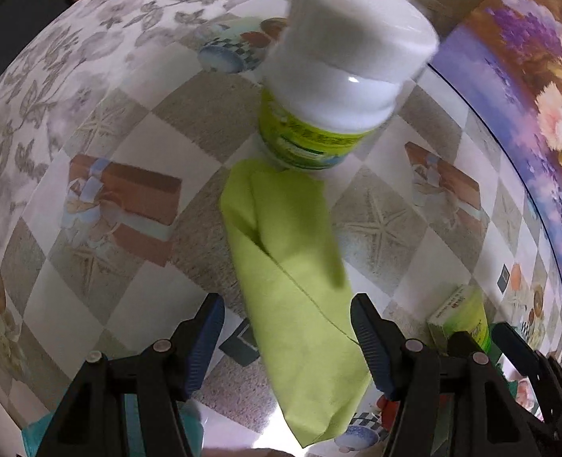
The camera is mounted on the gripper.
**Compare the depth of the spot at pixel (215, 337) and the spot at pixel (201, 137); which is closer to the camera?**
the spot at pixel (215, 337)

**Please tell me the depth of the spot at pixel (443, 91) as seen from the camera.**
18.7 centimetres

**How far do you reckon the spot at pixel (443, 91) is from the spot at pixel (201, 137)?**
24.3 centimetres

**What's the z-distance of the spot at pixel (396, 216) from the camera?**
15.2 centimetres

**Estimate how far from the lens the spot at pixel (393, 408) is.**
11.7 centimetres

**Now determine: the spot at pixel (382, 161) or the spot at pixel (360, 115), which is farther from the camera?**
the spot at pixel (382, 161)

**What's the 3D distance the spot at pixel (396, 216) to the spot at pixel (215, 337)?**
13.3 centimetres

